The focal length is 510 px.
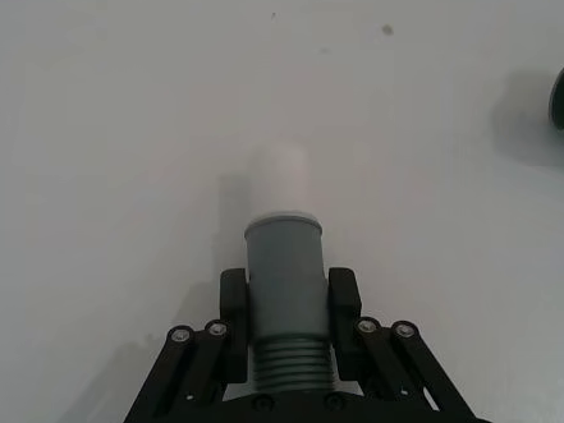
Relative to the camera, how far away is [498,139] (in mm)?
202

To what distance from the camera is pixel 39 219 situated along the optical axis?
0.17m

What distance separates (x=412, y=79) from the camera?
21.0cm

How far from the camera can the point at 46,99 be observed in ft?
0.63

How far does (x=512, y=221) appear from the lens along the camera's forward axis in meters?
0.18

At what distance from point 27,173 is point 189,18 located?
9.3 cm

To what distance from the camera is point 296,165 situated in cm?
16.6

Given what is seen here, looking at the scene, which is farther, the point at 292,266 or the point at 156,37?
the point at 156,37

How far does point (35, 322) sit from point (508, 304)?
15.7cm

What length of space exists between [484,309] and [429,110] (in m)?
0.08

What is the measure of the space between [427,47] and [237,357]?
0.16 meters

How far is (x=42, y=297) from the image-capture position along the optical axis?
0.16 meters

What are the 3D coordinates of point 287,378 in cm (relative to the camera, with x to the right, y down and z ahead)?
(0.1, 4.6, 13.5)

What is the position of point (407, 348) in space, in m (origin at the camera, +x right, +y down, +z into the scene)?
(0.033, 0.036, 0.131)

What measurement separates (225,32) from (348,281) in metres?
0.12

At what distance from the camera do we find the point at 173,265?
0.17 meters

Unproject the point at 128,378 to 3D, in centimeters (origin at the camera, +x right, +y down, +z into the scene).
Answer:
(-4.9, 5.3, 15.7)

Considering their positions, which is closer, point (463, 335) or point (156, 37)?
point (463, 335)

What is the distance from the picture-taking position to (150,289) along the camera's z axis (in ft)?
0.55

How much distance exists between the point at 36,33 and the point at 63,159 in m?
0.06

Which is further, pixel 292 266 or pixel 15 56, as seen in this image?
pixel 15 56
